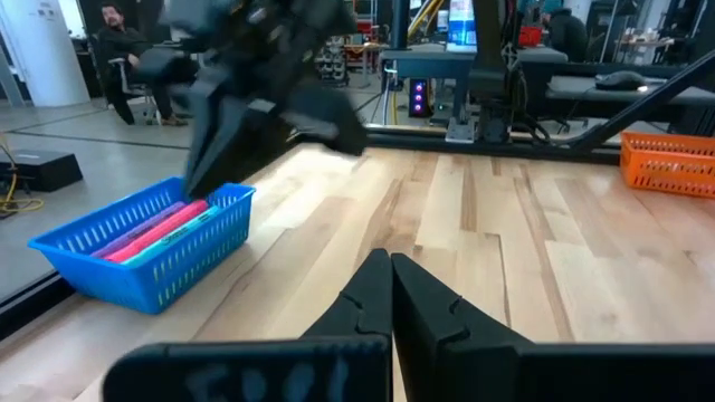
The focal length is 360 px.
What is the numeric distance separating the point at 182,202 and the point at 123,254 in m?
0.106

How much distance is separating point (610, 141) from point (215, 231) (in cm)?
64.1

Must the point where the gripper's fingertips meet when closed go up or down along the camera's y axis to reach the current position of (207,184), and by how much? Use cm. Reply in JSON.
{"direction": "up", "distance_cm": 3.3}

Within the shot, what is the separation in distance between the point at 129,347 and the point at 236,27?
23.1cm

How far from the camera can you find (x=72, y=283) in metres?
0.298

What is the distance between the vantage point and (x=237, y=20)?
0.716ft

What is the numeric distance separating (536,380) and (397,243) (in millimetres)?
342

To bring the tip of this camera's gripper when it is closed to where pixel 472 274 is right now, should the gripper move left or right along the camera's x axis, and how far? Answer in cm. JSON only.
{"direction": "right", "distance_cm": 9.1}

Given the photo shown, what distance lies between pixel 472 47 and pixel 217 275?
2.638ft

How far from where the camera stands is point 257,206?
1.514 ft

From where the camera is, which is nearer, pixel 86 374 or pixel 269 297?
pixel 86 374

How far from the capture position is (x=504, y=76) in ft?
1.857

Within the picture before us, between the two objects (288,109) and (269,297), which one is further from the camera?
(269,297)

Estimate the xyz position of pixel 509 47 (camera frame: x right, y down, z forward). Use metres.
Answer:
(0.235, -0.247, 0.565)

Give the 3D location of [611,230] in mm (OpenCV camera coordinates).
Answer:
(277, 29, 396)

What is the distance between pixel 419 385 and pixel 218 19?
229 millimetres

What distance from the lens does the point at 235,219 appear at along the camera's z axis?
0.353 metres

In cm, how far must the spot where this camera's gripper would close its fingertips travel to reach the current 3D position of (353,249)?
26.2

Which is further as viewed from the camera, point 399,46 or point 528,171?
point 399,46

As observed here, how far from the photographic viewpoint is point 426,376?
6.9 cm

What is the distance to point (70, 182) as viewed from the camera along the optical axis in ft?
8.312

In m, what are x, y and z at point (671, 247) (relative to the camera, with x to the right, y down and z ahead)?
(0.317, 0.044, 0.365)

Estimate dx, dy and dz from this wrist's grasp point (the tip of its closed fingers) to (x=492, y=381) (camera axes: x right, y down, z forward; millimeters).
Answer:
(6, 2, -66)

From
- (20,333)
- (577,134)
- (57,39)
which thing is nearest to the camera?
(20,333)

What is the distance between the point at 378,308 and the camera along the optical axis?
0.070m

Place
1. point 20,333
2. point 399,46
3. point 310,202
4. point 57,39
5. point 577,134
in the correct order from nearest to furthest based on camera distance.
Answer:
1. point 20,333
2. point 310,202
3. point 577,134
4. point 399,46
5. point 57,39

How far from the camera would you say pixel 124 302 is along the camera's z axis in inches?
11.21
